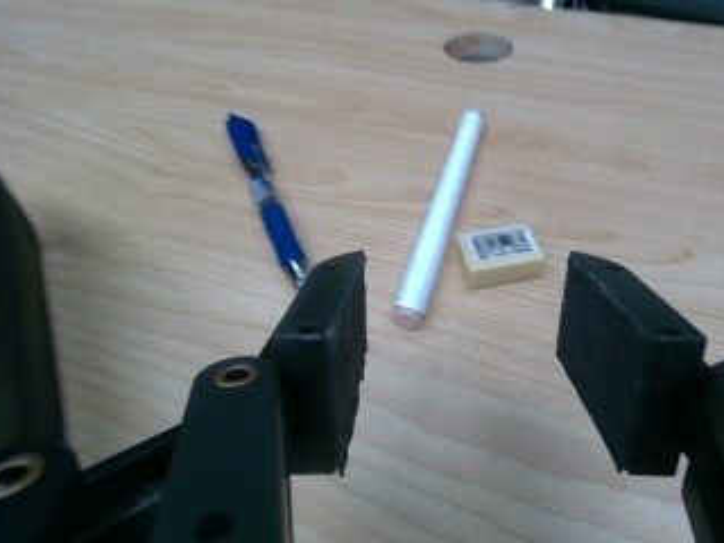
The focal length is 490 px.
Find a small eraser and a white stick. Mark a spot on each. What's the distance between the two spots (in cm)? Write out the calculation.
Small eraser: pixel (501, 254), depth: about 19.8 cm
White stick: pixel (415, 295), depth: about 18.7 cm
Offset across the image: about 3.8 cm
Depth offset = 19.8 - 18.7 = 1.1 cm
Straight-line distance = sqrt(offset across the image^2 + depth offset^2) = sqrt(3.8^2 + 1.1^2) = 4.0 cm
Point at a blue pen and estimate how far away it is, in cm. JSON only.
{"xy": [245, 136], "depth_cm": 26.4}
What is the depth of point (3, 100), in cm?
32.1
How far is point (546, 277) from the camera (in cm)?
20.6
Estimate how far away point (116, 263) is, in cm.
21.9
